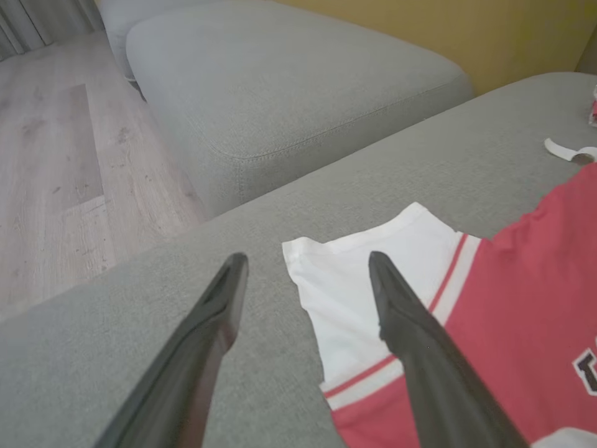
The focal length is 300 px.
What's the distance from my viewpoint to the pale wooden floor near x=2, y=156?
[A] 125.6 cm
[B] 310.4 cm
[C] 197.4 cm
A

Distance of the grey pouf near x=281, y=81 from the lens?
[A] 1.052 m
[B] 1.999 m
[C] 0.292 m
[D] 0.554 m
D

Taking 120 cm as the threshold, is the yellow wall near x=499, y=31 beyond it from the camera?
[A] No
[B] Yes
A

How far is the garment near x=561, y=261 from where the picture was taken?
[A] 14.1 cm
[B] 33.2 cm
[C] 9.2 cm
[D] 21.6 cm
D

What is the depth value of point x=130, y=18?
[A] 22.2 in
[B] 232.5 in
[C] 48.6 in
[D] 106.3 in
C

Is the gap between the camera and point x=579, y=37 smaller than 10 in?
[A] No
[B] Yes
A

